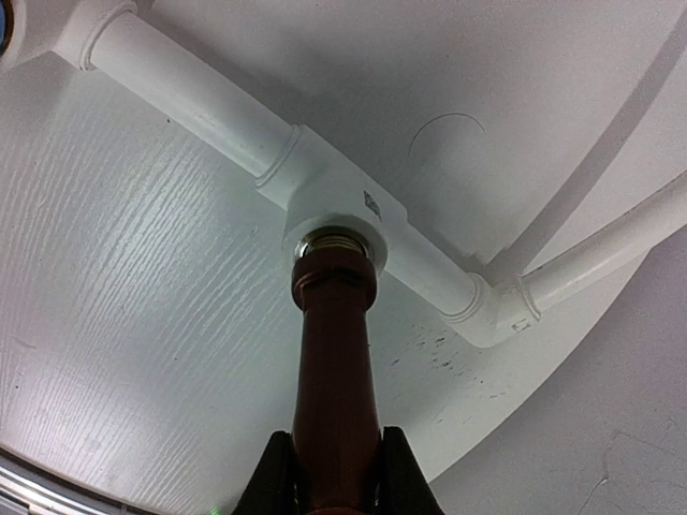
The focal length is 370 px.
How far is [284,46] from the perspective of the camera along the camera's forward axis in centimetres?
14.2

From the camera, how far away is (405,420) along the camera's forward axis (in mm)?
267

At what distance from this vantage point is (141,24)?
0.351 feet

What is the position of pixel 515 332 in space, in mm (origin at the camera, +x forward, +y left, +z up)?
(194, -104, -43)

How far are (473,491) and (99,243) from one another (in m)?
0.393

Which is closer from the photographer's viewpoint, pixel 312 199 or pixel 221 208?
pixel 312 199

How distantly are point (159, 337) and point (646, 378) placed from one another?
38.8 cm

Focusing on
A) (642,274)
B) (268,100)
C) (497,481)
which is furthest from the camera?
(497,481)

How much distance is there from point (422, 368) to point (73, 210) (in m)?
0.233

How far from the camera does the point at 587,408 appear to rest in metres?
0.273

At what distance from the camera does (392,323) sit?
0.722 ft

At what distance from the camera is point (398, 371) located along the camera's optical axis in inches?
9.47

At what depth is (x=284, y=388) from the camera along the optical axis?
0.224 m

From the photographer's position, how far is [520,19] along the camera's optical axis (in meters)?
0.155

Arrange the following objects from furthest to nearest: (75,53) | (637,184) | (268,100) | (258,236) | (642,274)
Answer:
(642,274) > (637,184) > (258,236) > (268,100) > (75,53)

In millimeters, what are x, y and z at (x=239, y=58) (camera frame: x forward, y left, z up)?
(140, 41, 86)

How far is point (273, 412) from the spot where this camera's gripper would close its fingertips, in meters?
0.154

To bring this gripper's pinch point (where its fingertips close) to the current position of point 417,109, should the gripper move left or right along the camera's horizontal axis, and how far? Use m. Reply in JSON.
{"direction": "right", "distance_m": 0.037}

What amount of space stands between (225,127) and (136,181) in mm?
57

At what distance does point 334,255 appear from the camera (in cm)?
11.3

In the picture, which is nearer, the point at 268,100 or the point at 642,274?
the point at 268,100

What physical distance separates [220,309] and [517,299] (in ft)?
0.529

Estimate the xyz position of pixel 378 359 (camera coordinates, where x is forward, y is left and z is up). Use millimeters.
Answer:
(231, -27, -65)

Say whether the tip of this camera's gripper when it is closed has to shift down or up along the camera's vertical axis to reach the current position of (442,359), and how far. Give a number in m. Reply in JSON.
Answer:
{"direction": "down", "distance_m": 0.020}

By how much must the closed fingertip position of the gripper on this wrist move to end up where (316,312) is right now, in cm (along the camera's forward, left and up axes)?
(1.1, 0.8, 3.6)

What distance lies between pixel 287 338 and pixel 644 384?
31.5cm
